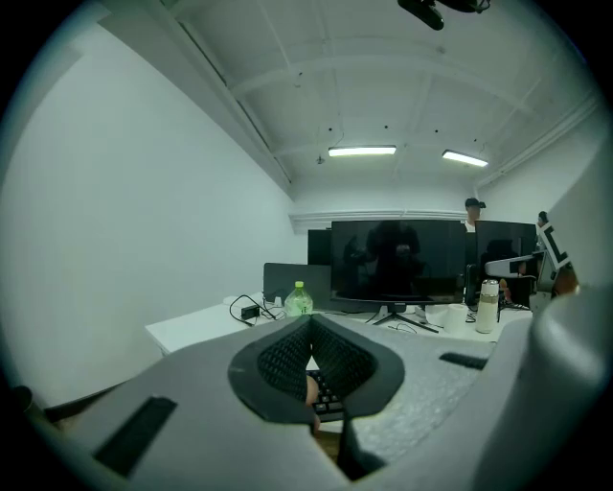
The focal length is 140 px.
| the spot at (190, 197) vs the spot at (398, 324) farther | spot at (190, 197) |
| the spot at (197, 184) or the spot at (426, 138) in front | spot at (197, 184) |
| the spot at (426, 161) range from camera (m) | 2.64 |
| the spot at (246, 292) depth from viewpoint (m) | 1.85 |
| measured depth of the spot at (327, 162) (m) | 3.30 |
